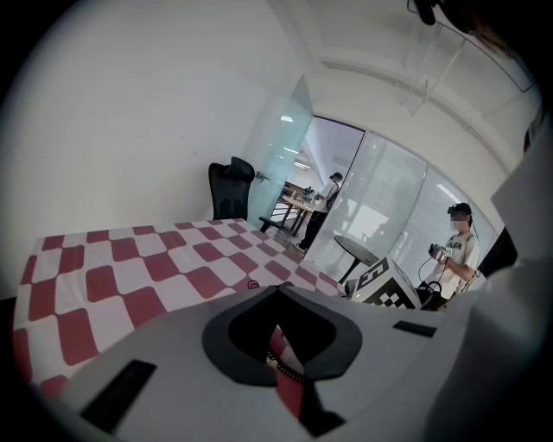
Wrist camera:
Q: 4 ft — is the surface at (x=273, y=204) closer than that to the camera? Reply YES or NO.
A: NO.
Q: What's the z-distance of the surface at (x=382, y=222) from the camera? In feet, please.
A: 5.4 ft or so.
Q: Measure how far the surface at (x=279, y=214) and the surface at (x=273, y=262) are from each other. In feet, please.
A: 9.6 ft
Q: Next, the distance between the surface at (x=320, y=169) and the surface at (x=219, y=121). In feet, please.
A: It's about 5.8 ft.
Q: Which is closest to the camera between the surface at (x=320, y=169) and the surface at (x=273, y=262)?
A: The surface at (x=273, y=262).
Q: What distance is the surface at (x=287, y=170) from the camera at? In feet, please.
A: 6.6 ft.
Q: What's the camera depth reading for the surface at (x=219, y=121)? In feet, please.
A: Maybe 2.6 ft.
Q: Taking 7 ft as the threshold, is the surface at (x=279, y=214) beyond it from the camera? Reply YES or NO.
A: YES.
